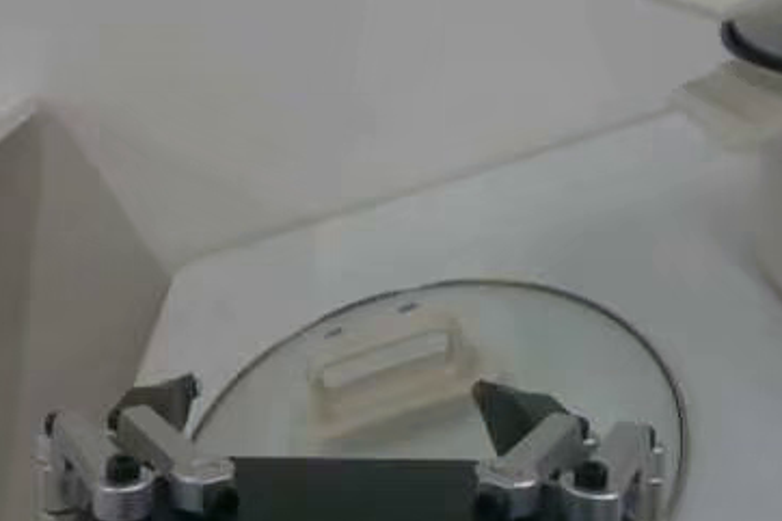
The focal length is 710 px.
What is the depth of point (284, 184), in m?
0.670
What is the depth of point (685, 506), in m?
0.301
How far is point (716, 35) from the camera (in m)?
0.610
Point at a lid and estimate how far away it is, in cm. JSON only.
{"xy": [357, 392], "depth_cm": 37.5}
